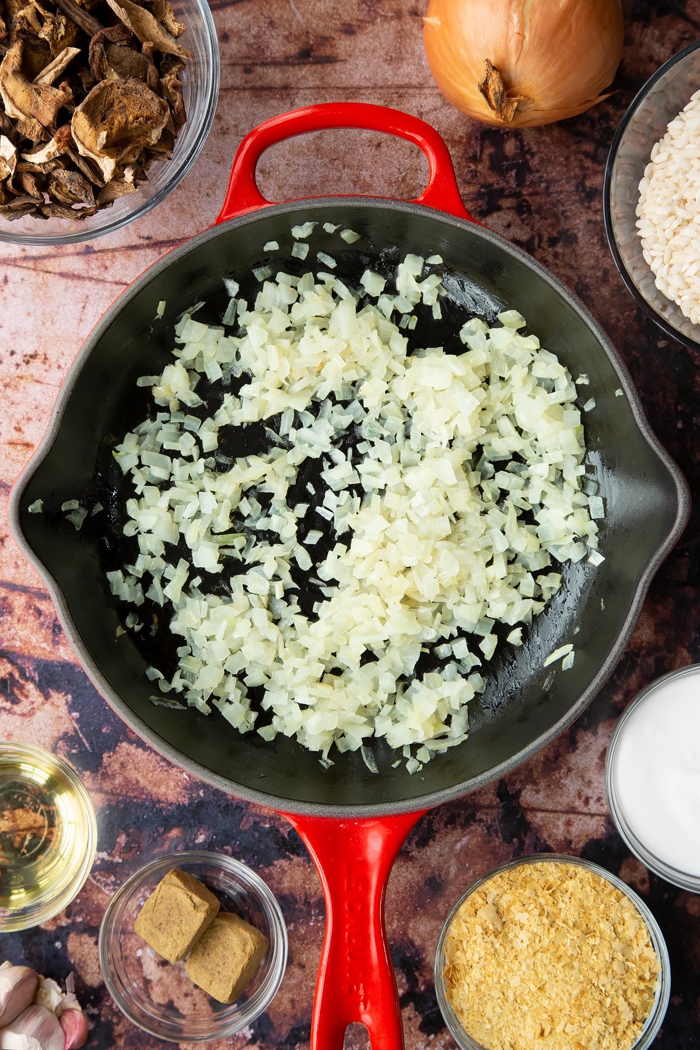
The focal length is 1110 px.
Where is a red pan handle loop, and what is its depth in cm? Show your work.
Location: (342, 119)
Edges: (237, 152), (447, 150)
Size in pixels = √((447 - 237)² + (152 - 150)²) = 210 px
Actual size ≈ 8.5 cm
Depth = focal length · actual size / size in pixels = 1110 · 8.5 / 210 = 44.9 cm
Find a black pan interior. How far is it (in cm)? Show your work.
Location: (511, 671)
Edges: (44, 451), (658, 561)
Size in pixels = √((658 - 44)² + (561 - 451)²) = 624 px
Actual size ≈ 26.9 cm
Depth = focal length · actual size / size in pixels = 1110 · 26.9 / 624 = 47.9 cm
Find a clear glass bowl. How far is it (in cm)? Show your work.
Location: (170, 982)
Edges: (135, 1024), (252, 872)
Size in pixels = √((252 - 135)² + (1024 - 872)²) = 192 px
Actual size ≈ 8.6 cm
Depth = focal length · actual size / size in pixels = 1110 · 8.6 / 192 = 49.7 cm
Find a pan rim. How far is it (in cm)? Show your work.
Location: (328, 805)
Edges: (28, 559), (684, 480)
Size in pixels = √((684 - 28)² + (559 - 480)²) = 661 px
Actual size ≈ 26.4 cm
Depth = focal length · actual size / size in pixels = 1110 · 26.4 / 661 = 44.3 cm
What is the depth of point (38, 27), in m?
0.433
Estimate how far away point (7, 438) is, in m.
0.502
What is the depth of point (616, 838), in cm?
49.6
